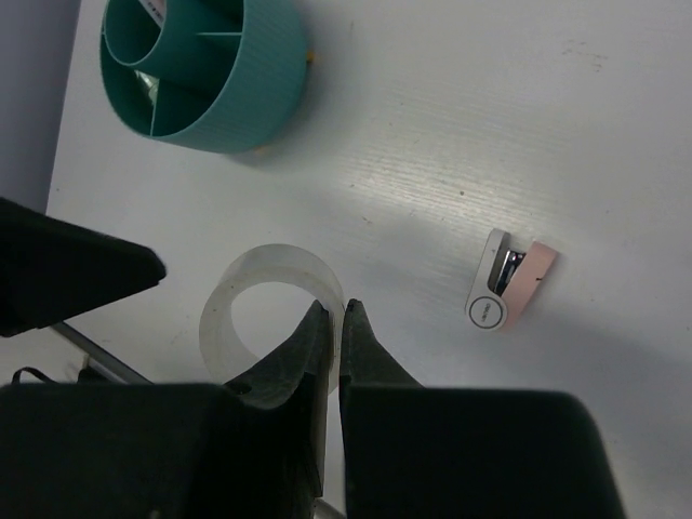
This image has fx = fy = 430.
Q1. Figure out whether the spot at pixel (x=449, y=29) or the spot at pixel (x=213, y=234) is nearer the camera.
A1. spot at pixel (x=449, y=29)

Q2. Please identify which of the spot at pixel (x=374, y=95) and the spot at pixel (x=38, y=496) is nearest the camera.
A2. spot at pixel (x=38, y=496)

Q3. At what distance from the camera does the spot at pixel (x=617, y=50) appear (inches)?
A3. 10.2

